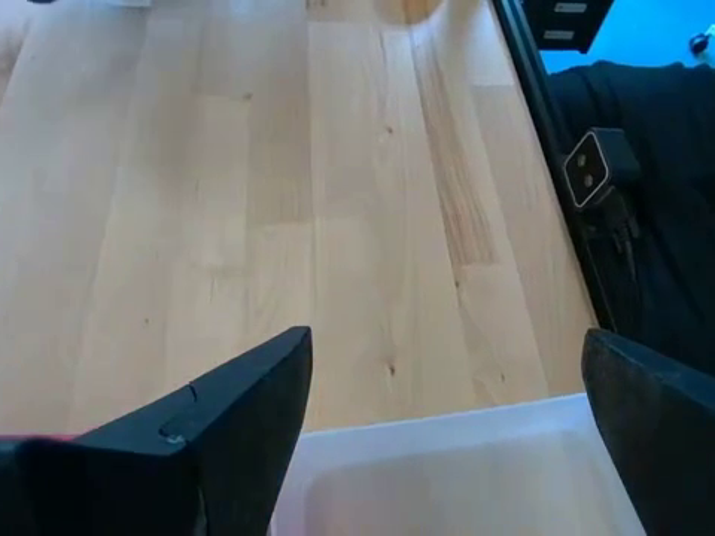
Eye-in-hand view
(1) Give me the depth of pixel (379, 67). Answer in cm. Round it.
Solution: 43 cm.
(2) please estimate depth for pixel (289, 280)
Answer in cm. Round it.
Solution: The camera is 33 cm from pixel (289, 280).
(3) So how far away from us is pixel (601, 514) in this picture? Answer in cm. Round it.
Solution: It's 26 cm away.
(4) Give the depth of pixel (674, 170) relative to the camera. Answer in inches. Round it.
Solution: The depth is 16 in.
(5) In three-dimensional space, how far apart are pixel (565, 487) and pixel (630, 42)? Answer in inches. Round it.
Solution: I get 78 in.
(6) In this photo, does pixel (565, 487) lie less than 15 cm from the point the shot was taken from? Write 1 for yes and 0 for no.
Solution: 0
